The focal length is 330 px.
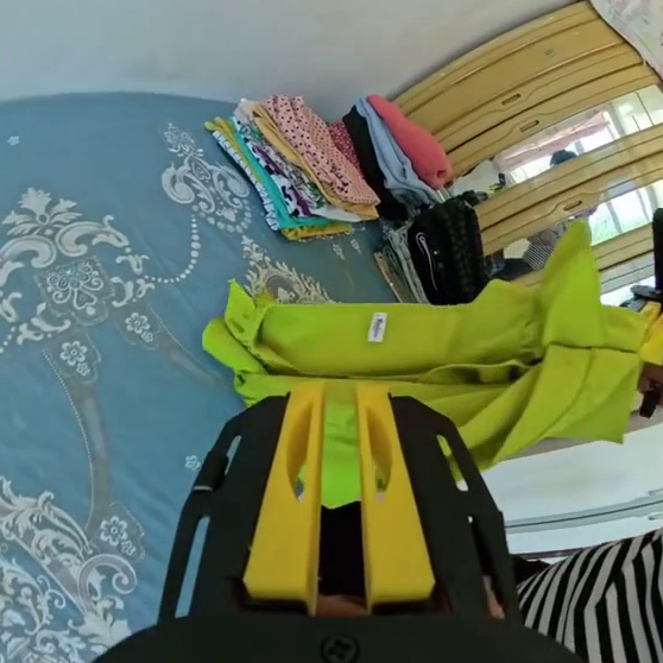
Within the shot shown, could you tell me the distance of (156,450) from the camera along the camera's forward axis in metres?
0.453

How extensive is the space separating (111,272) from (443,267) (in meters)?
0.984

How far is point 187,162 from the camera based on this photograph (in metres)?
0.763

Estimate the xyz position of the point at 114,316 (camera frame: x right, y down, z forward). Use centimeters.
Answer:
(-36.1, -3.9, 49.6)

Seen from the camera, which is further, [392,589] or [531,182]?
[531,182]

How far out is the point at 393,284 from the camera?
1252 millimetres

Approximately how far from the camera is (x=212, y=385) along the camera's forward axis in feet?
1.893

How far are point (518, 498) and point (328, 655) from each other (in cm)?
239.6

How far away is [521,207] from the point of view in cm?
139.9

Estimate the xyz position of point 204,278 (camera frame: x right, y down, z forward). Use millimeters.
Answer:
(-260, -116, 669)

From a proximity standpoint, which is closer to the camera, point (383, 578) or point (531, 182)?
point (383, 578)

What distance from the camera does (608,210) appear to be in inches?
48.33

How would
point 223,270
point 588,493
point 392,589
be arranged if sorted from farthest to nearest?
point 588,493, point 223,270, point 392,589

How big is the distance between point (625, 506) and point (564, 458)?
614mm

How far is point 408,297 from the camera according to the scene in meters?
1.228

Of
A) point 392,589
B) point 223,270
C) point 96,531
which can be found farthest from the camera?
point 223,270

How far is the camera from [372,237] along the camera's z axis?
4.332 feet

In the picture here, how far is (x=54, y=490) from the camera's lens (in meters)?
0.319

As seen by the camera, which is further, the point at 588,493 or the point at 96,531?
the point at 588,493

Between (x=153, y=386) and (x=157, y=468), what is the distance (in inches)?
5.25

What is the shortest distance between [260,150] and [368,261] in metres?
0.555

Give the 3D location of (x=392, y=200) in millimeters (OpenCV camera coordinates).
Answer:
(234, -523, 1274)

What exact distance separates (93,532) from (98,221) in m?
0.533
